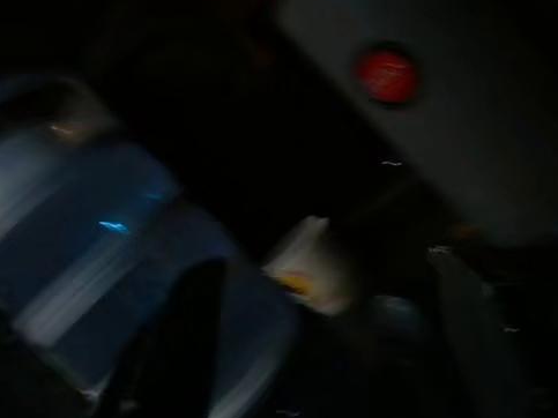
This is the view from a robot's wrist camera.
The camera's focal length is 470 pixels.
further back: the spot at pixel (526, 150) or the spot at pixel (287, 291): The spot at pixel (287, 291).
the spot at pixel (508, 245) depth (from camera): 328 mm.
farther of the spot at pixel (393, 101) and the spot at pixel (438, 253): The spot at pixel (393, 101).
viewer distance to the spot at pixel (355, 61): 302 mm.
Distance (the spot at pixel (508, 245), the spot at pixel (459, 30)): 154 mm.
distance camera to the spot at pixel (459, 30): 274 mm.
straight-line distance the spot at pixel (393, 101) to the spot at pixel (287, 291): 271 mm.
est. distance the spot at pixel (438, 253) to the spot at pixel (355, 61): 225 mm.
